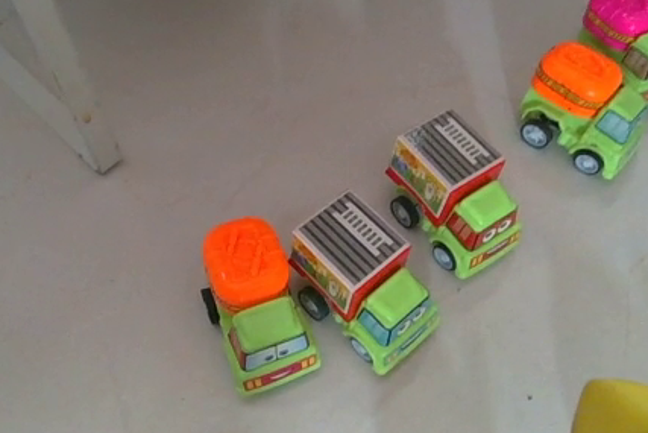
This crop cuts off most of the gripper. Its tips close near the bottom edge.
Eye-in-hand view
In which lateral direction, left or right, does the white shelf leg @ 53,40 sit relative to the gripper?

To line up with the white shelf leg @ 53,40, the gripper must shift left.

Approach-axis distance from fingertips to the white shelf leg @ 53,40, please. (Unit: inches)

Only counting the approach direction, the white shelf leg @ 53,40 is forward of the fingertip plane by 5.0 in.

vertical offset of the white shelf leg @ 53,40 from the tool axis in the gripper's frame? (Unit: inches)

For the arm to point straight at the white shelf leg @ 53,40, its up/down shift in the gripper's own frame is 1.3 in up.

